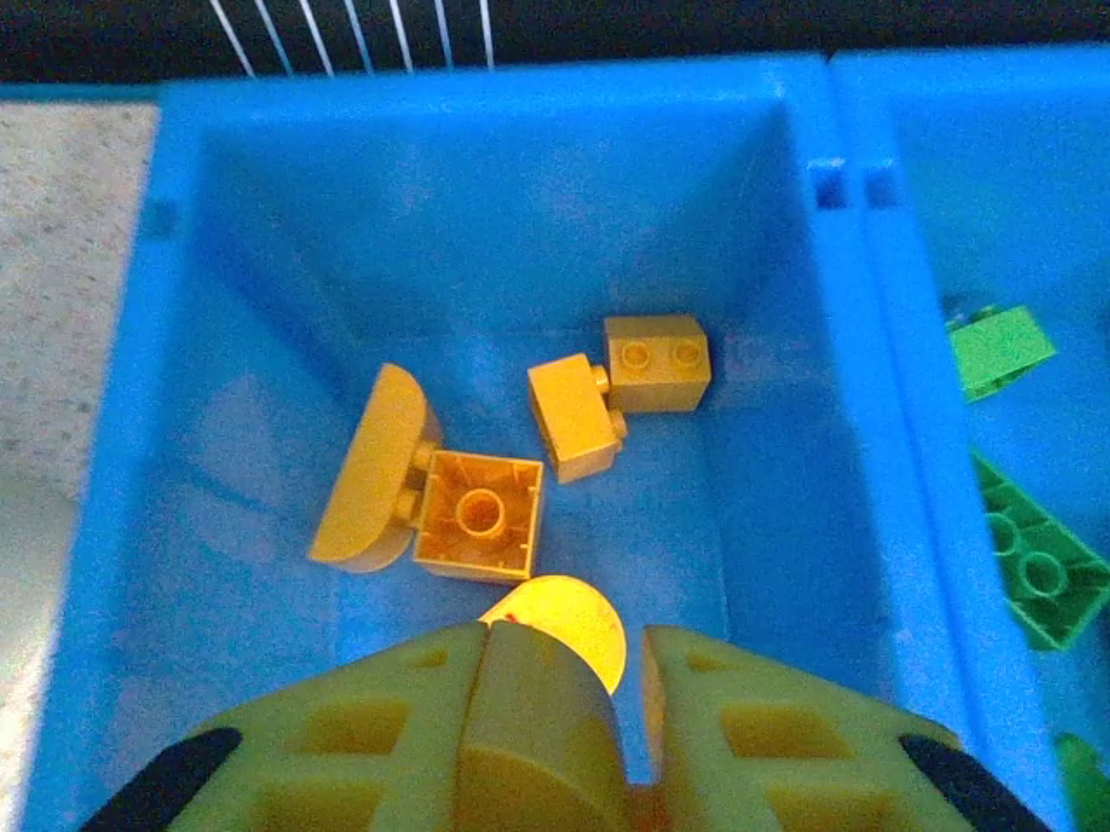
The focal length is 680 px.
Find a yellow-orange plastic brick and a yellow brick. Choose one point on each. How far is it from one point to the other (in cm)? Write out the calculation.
Yellow-orange plastic brick: pixel (479, 512), depth ~ 19.3 cm
Yellow brick: pixel (656, 356), depth ~ 21.7 cm
Offset in the image plane ~ 7.1 cm
Depth offset = 21.7 - 19.3 = 2.4 cm
Total distance = sqrt(offset in the image plane**2 + depth offset**2) = sqrt(7.1**2 + 2.4**2) = 7.5 cm
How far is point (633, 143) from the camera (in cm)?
16.5
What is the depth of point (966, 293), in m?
0.233
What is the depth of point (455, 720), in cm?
6.6
